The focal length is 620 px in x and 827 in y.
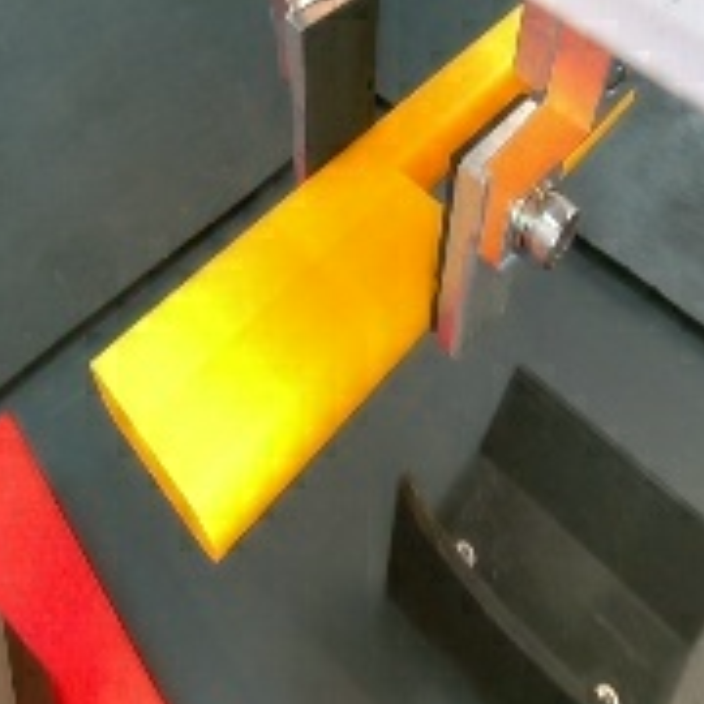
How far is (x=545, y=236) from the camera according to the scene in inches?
4.53

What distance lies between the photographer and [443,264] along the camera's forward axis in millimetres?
132

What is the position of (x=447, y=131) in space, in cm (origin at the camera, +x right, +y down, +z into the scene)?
(2.6, -4.5, 16.9)

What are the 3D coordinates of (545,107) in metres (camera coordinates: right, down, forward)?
(0.037, -0.035, 0.117)

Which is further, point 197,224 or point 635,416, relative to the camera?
point 197,224

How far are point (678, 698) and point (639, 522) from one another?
6.0cm

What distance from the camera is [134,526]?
30.4 cm

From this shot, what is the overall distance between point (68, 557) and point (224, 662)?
77 mm

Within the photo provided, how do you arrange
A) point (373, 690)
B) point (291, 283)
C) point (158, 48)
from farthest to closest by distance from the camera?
point (158, 48)
point (373, 690)
point (291, 283)

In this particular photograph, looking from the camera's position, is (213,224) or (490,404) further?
(213,224)

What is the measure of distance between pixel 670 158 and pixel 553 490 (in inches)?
7.43

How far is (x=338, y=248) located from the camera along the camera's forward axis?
0.143 meters

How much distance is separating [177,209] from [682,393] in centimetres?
31.7

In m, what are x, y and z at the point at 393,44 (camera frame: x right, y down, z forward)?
(0.032, -0.177, 0.473)

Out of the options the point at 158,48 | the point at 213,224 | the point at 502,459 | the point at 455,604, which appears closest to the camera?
the point at 455,604

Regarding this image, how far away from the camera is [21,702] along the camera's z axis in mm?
174

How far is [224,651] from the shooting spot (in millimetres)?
275

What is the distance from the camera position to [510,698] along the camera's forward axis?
0.247 metres

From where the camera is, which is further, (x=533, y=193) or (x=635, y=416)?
(x=635, y=416)

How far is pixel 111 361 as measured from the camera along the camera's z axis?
0.410 ft

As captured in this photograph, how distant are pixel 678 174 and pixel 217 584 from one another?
1.069 feet

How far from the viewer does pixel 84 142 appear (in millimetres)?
359

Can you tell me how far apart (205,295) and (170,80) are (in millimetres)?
291
